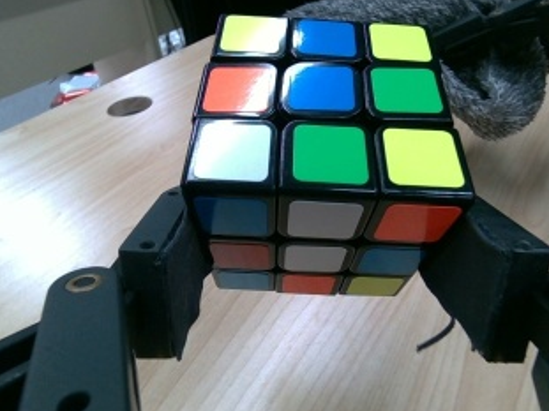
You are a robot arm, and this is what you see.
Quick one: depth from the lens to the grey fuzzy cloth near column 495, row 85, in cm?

about 19.5 cm

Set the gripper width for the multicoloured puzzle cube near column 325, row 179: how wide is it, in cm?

about 6.0 cm

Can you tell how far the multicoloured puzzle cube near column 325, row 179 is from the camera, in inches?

about 3.1 in

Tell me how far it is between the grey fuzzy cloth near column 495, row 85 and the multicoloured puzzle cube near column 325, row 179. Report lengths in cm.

about 16.4 cm

